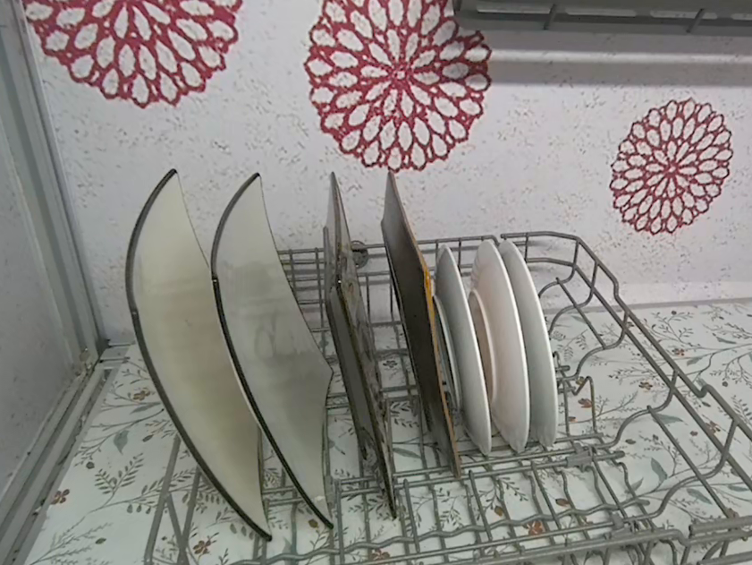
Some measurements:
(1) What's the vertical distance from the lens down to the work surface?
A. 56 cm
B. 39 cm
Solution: B.
